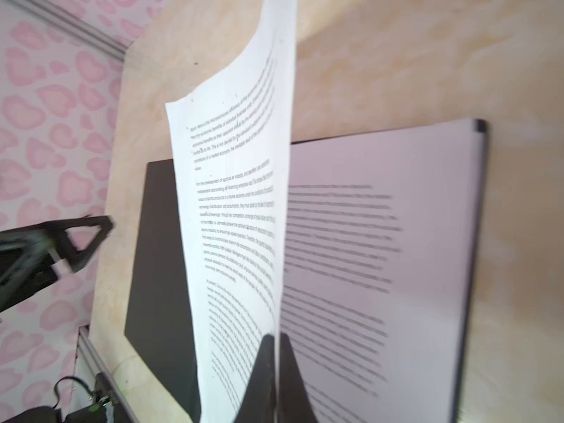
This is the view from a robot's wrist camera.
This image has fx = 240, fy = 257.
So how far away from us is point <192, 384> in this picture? 11.2 in.
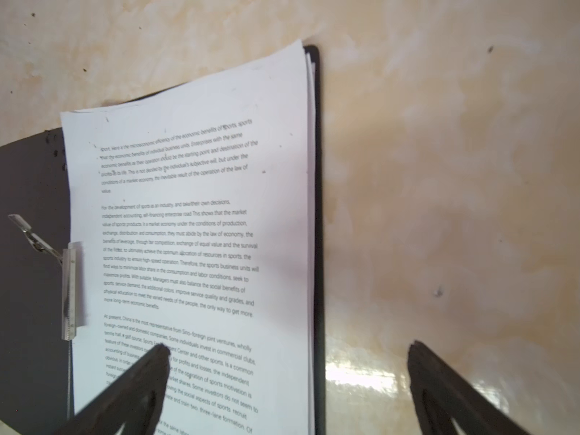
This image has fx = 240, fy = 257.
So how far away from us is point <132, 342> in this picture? 7.4 in.
